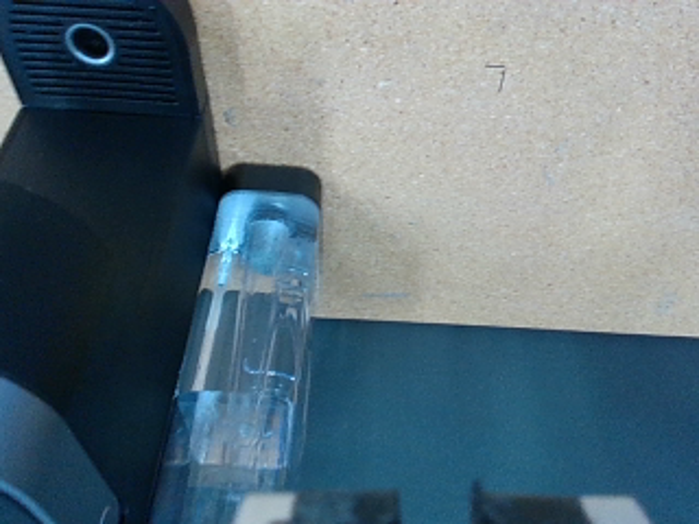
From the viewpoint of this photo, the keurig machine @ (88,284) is 27.9cm away.
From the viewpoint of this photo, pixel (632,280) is 61.4cm away.
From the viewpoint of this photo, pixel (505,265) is 60.4cm away.
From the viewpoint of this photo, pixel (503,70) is 44.5cm away.
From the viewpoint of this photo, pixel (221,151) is 51.0cm away.
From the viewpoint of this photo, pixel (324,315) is 67.9cm away.
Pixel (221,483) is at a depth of 37.5cm.
